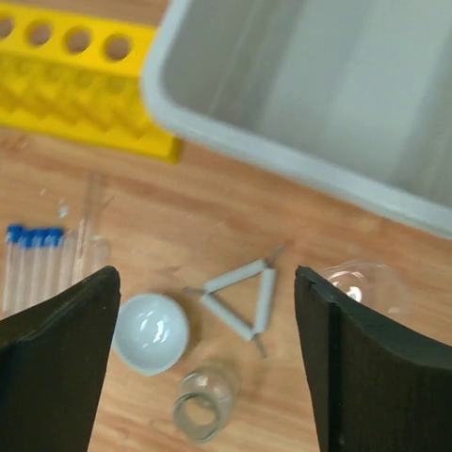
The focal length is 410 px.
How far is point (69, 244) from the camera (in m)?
0.37
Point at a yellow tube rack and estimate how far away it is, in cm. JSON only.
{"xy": [44, 79], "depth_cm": 34.9}
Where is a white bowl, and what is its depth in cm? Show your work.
Position in the image: (152, 329)
Opposite edges: (142, 372), (161, 295)
Size in the image = √((161 − 142)² + (372 − 295)²) = 79 px
Real size ≈ 6.6 cm
Depth = focal length × real size / size in the image = 410 × 6.6 / 79 = 34.3 cm
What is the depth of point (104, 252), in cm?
37.0
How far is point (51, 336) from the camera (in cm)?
8.9
